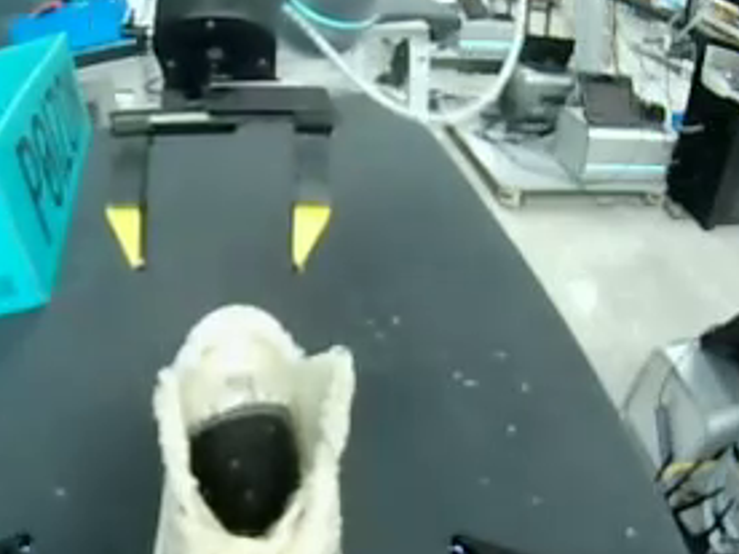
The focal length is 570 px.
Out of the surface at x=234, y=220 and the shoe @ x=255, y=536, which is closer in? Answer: the shoe @ x=255, y=536
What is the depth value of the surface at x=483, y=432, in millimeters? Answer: about 345 mm
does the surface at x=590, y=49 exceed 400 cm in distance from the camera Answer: no
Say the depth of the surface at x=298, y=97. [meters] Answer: about 0.321 m
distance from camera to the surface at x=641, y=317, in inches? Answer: about 61.7 in
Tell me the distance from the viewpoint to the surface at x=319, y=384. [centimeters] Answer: about 25.3 cm
